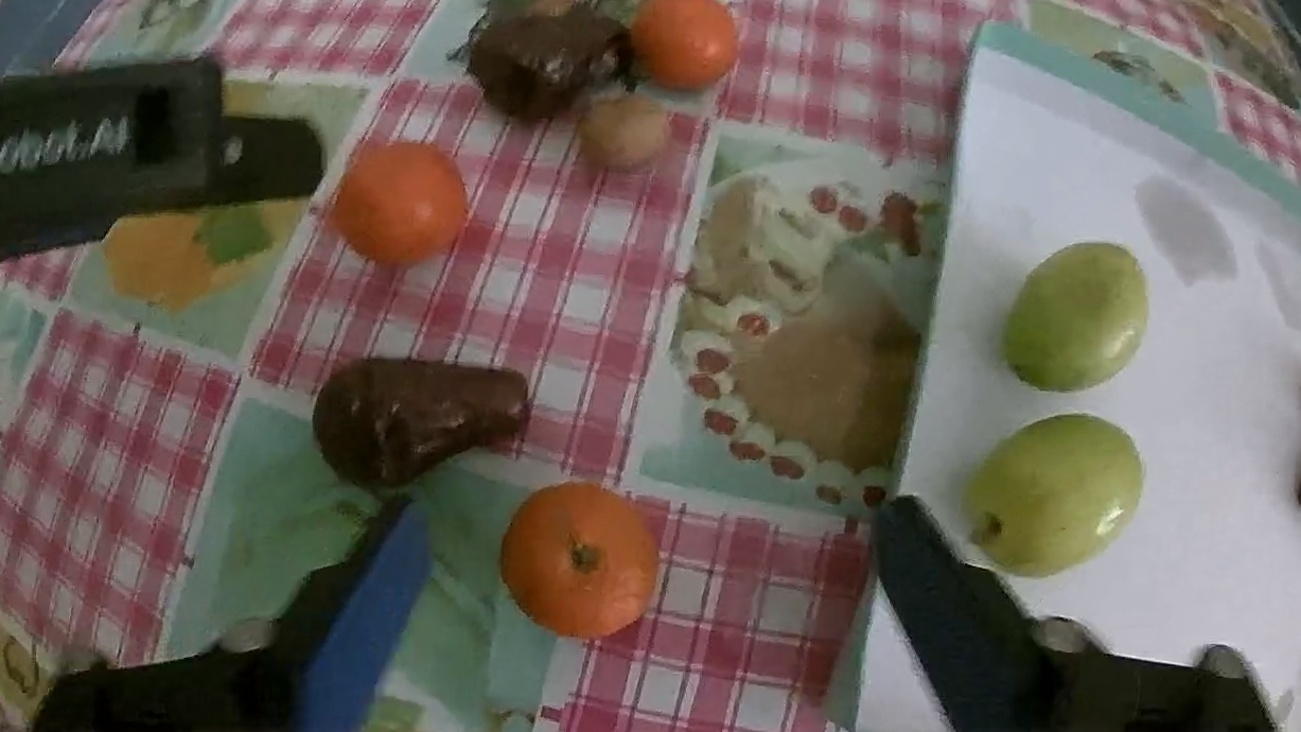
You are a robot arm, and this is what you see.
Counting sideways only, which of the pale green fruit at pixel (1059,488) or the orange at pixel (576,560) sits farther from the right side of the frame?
the orange

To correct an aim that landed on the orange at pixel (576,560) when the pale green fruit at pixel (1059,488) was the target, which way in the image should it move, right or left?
right

